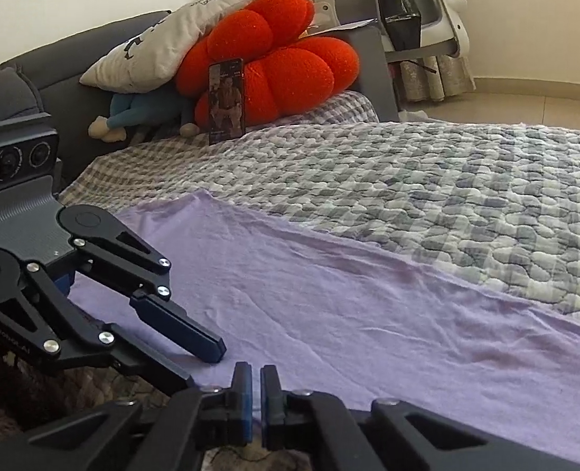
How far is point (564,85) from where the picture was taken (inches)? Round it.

65 in

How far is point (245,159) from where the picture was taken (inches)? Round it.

21 in

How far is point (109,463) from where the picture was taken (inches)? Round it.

2 in

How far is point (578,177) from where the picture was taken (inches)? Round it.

11 in

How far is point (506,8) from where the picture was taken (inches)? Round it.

65 in

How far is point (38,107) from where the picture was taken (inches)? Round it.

32 in

